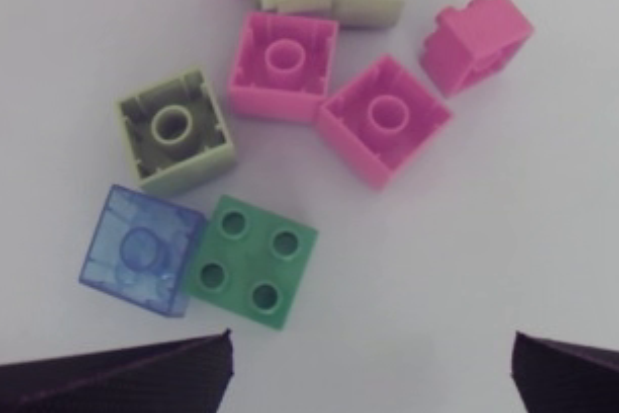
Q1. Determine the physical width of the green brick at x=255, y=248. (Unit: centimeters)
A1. 3 cm

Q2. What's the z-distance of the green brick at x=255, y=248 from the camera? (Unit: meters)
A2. 0.13 m

